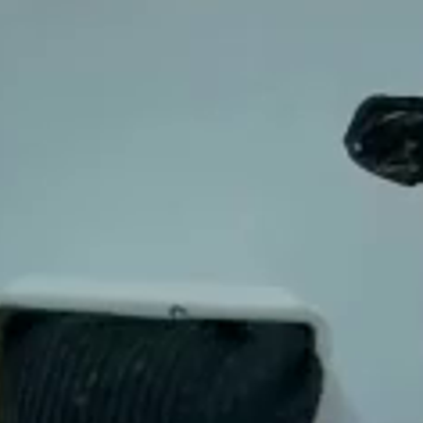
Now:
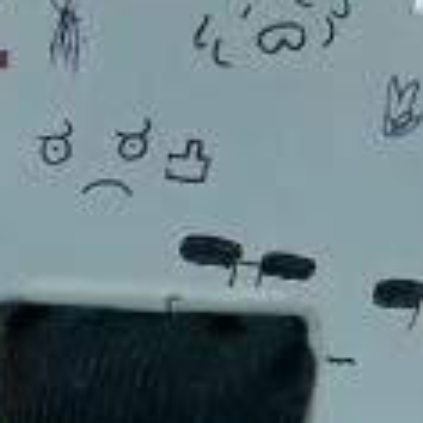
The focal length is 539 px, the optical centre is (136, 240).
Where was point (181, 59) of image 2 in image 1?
out of view
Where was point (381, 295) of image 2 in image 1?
out of view
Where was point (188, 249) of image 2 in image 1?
[369, 136]
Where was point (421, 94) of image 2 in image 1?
out of view
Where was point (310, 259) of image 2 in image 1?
out of view
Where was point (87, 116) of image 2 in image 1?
out of view
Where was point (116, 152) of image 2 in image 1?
out of view
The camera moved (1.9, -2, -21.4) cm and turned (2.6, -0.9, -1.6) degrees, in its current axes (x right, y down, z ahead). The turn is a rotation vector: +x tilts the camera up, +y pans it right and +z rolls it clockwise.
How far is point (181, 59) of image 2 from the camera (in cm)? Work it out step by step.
Same point in image 1: out of view, so can't triangulate
Estimated depth ≈ 30.9 cm
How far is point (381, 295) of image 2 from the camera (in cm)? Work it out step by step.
Same point in image 1: out of view, so can't triangulate
Estimated depth ≈ 31.1 cm
